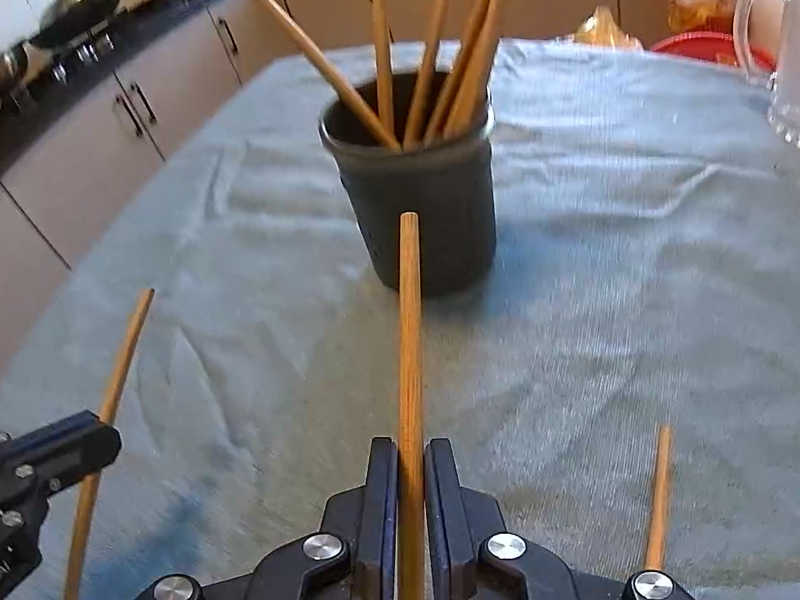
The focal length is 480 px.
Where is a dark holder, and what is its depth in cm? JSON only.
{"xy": [442, 181], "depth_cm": 19.8}
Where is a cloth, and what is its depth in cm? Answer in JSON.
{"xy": [672, 277], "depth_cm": 23.4}
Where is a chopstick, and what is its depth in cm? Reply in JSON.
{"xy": [339, 82], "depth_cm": 21.1}
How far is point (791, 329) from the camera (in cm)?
19.6
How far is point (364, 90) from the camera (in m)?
0.224
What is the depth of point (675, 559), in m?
0.154
